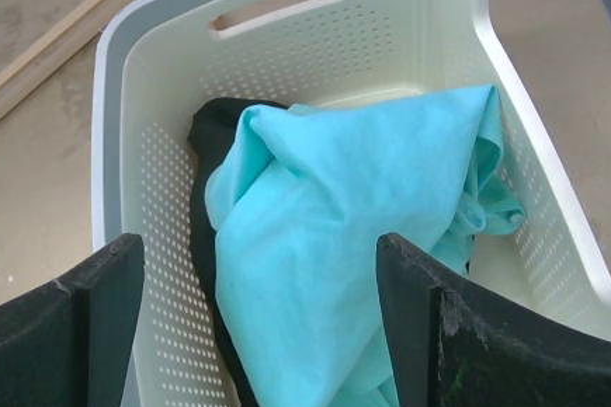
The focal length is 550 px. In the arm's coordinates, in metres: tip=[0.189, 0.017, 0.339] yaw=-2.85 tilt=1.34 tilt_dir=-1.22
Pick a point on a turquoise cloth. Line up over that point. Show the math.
Turquoise cloth: at (312, 181)
Where the gripper would land: (357, 354)
Offset right in the image ≈ -0.015 m
Offset up in the image ≈ 0.100 m
Image right, in the arm's axes = (cos(yaw), sin(yaw)) = (cos(-2.85), sin(-2.85)) = (-0.958, -0.287)
Image up, in the arm's axes = (-sin(yaw), cos(yaw)) = (0.287, -0.958)
Move = offset right · image right + offset up · image up = -0.015 · (-0.958, -0.287) + 0.100 · (0.287, -0.958) = (0.043, -0.091) m
Goal = tip + move = (0.189, 0.017) + (0.043, -0.091) = (0.232, -0.074) m
Length of the move = √(0.043² + (-0.091)²) = 0.101 m
Lined up to begin with (within 0.02 m)? 0.101 ≥ 0.02, so no
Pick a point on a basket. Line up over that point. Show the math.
Basket: at (405, 30)
Where the gripper would land: (357, 354)
Offset right in the image ≈ 0.056 m
Offset up in the image ≈ 0.262 m
Image right, in the arm's axes = (cos(yaw), sin(yaw)) = (cos(-2.85), sin(-2.85)) = (-0.958, -0.287)
Image up, in the arm's axes = (-sin(yaw), cos(yaw)) = (0.287, -0.958)
Move = offset right · image right + offset up · image up = 0.056 · (-0.958, -0.287) + 0.262 · (0.287, -0.958) = (0.022, -0.267) m
Goal = tip + move = (0.189, 0.017) + (0.022, -0.267) = (0.211, -0.250) m
Length of the move = √(0.022² + (-0.267)²) = 0.268 m
Lined up to begin with (within 0.02 m)? 0.268 ≥ 0.02, so no
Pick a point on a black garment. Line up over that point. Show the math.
Black garment: at (212, 135)
Where the gripper would land: (357, 354)
Offset right in the image ≈ -0.113 m
Offset up in the image ≈ 0.191 m
Image right, in the arm's axes = (cos(yaw), sin(yaw)) = (cos(-2.85), sin(-2.85)) = (-0.958, -0.287)
Image up, in the arm's axes = (-sin(yaw), cos(yaw)) = (0.287, -0.958)
Move = offset right · image right + offset up · image up = -0.113 · (-0.958, -0.287) + 0.191 · (0.287, -0.958) = (0.163, -0.151) m
Goal = tip + move = (0.189, 0.017) + (0.163, -0.151) = (0.352, -0.134) m
Length of the move = √(0.163² + (-0.151)²) = 0.222 m
Lined up to begin with (within 0.02 m)? 0.222 ≥ 0.02, so no
